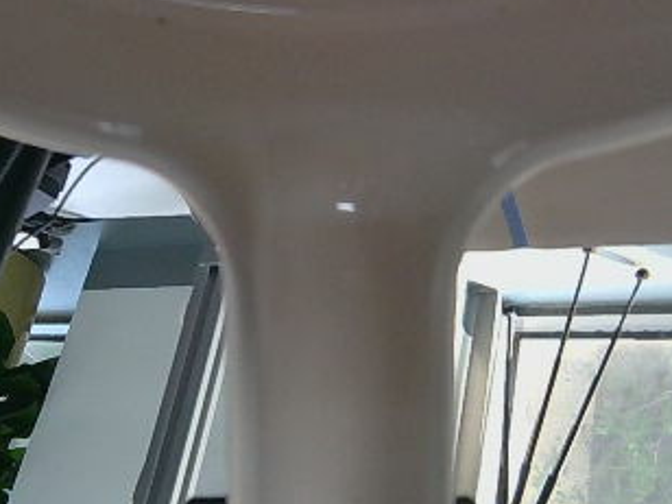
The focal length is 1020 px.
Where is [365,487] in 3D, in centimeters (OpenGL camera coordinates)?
(0.4, -3.1, -13.2)

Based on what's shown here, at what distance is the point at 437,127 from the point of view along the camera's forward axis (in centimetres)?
14.3

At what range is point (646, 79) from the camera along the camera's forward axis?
14.6 cm

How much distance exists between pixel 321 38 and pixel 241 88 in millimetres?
20

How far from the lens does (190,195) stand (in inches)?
5.52

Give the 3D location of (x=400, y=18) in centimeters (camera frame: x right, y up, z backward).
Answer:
(1.0, 3.7, -16.6)

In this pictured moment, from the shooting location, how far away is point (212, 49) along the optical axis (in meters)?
0.16

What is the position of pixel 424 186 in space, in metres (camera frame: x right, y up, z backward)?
(0.012, 0.009, -0.139)

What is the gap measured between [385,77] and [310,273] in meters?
0.04

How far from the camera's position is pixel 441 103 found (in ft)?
0.48

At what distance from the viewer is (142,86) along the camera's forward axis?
0.15 metres

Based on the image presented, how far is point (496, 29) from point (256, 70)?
0.04m

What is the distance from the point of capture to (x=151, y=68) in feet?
0.50

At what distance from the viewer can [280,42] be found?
162 millimetres

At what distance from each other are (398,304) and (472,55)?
4.5 centimetres

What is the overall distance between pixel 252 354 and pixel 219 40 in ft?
0.18

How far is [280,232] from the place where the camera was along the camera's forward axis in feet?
0.45

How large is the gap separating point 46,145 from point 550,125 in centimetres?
6.9
